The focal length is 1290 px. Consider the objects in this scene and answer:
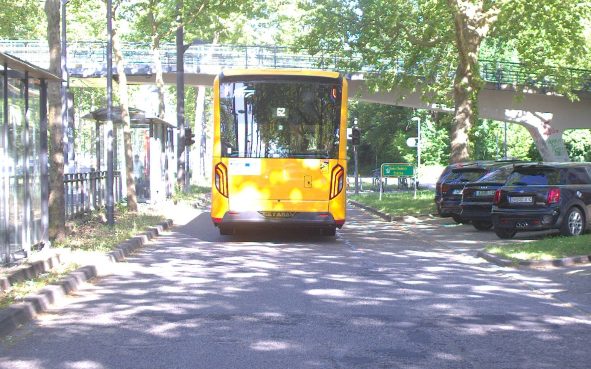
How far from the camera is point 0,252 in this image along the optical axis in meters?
14.0

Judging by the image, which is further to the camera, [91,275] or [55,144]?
[55,144]

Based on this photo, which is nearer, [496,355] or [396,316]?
[496,355]

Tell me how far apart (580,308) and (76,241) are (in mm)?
8966

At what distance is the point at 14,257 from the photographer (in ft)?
48.7

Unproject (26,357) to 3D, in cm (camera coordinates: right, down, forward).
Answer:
(-211, 135, 1012)

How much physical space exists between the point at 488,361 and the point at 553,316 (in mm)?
3153

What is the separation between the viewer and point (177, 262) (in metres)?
19.7

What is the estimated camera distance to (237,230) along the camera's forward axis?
25061mm

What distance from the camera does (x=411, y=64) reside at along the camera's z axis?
5690cm

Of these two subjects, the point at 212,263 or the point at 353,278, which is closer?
the point at 353,278

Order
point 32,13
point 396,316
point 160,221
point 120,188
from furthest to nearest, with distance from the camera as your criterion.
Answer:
point 32,13
point 120,188
point 160,221
point 396,316

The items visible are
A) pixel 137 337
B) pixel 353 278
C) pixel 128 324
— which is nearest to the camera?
pixel 137 337

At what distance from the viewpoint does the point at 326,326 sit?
12.1 metres

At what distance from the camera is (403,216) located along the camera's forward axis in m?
34.1

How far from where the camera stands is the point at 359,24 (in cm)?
4545

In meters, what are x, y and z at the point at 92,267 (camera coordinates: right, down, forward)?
(-2.67, 1.09, 17.02)

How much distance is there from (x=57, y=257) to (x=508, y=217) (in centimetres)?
1056

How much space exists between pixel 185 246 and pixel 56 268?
7303mm

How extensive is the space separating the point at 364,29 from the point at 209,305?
30.8m

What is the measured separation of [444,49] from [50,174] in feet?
100

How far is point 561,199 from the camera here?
77.9 ft

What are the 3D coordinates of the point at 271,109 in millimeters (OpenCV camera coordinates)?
(-441, -1357, 23515)
